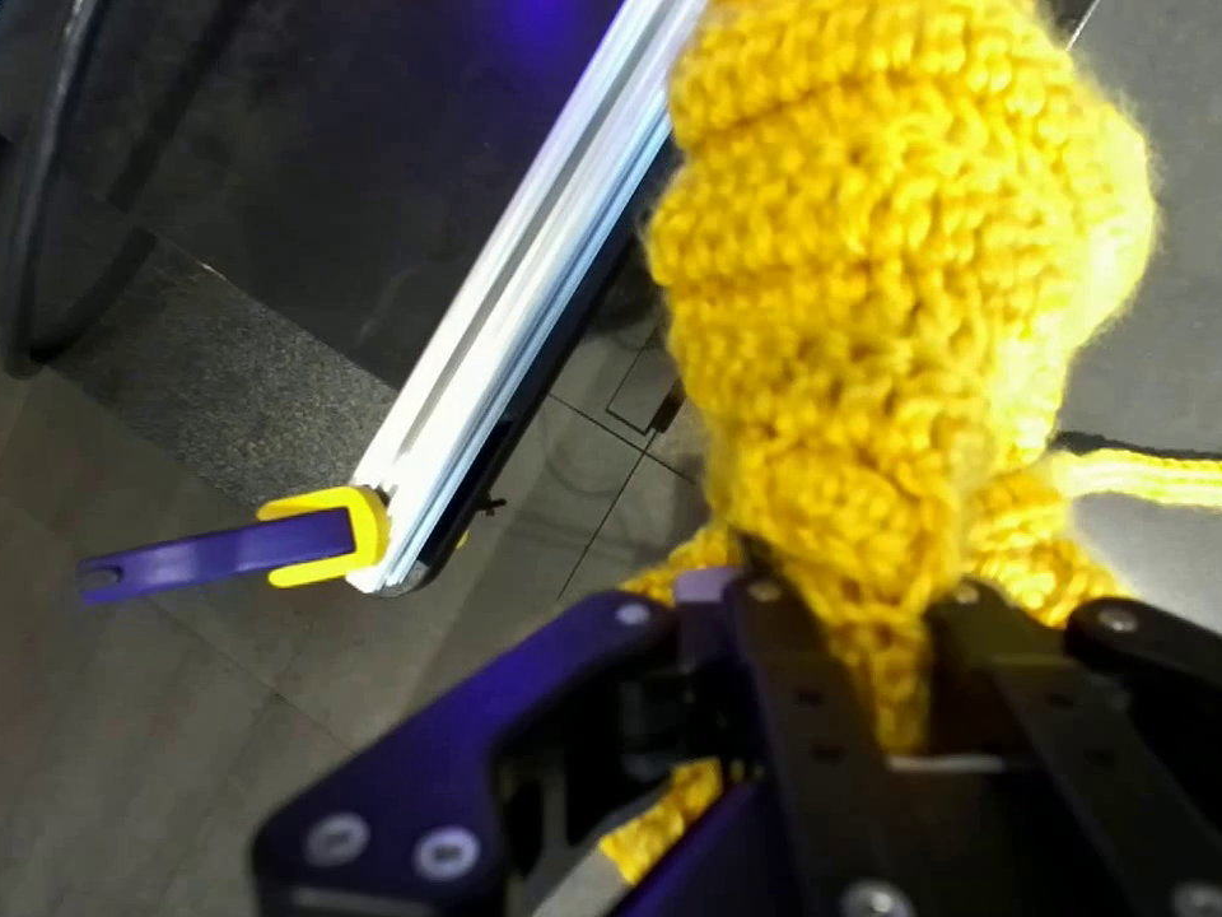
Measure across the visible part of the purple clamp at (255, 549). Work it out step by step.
Actual size ≈ 9.3 cm
Endpoints: (82, 587), (387, 521)
Size in pixels = sqrt((387 - 82)^2 + (587 - 521)^2) = 312 px
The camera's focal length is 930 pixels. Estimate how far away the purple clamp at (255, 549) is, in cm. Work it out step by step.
Depth = focal length * actual size / size in pixels = 930 * 9.3 / 312 = 27.7 cm
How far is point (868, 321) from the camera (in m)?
0.13
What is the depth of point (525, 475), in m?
1.32
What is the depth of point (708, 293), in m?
0.14
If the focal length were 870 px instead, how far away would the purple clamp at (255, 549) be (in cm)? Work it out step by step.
Depth = focal length * actual size / size in pixels = 870 * 9.3 / 312 = 25.9 cm
